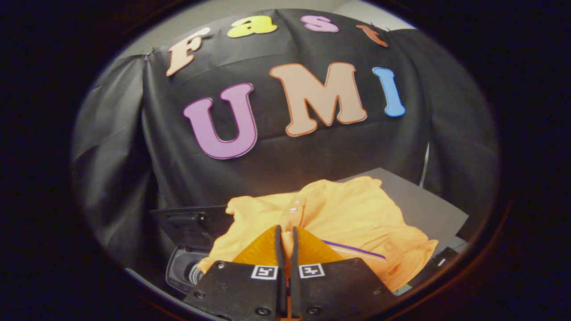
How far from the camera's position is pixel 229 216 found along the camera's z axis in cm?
34.9

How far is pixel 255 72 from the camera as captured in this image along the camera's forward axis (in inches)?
15.88

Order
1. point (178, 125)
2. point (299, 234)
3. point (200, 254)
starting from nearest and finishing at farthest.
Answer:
point (299, 234) → point (200, 254) → point (178, 125)

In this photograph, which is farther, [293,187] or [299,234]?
[293,187]

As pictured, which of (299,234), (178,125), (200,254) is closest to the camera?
(299,234)

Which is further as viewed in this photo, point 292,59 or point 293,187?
point 293,187

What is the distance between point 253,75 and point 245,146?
303 millimetres

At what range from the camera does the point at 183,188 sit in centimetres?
53.5

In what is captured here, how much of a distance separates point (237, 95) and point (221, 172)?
35.1 centimetres

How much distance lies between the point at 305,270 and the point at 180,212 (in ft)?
1.451

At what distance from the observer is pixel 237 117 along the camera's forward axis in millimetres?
469

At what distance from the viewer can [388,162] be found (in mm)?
568

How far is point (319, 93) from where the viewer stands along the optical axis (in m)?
0.439

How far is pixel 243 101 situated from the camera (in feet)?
1.452

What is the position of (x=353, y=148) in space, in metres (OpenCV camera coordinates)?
(0.251, -0.080, 0.532)

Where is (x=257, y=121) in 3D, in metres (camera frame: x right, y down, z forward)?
(-0.111, -0.179, 0.479)

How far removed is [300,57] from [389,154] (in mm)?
594

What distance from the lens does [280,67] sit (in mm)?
398

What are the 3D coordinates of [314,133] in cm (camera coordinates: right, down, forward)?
(8.8, -13.4, 50.2)

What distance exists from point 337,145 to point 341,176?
0.505ft

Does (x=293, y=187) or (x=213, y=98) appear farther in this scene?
(x=293, y=187)

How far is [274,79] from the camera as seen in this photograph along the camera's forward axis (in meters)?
0.416

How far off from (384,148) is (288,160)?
0.426m
